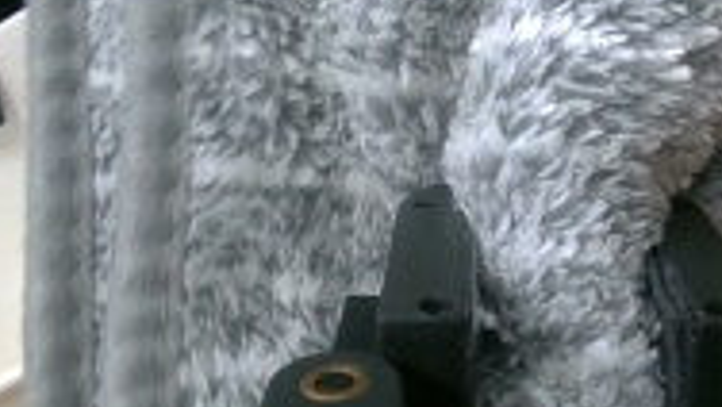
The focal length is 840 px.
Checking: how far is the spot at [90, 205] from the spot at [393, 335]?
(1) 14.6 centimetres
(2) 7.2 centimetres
2
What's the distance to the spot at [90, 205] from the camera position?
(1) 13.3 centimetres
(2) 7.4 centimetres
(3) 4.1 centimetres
1
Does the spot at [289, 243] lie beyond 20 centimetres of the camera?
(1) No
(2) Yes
1
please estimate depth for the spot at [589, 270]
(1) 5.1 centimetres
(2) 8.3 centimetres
2
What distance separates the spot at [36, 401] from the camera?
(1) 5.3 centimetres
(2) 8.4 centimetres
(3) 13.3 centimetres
3
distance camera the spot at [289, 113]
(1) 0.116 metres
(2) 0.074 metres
1
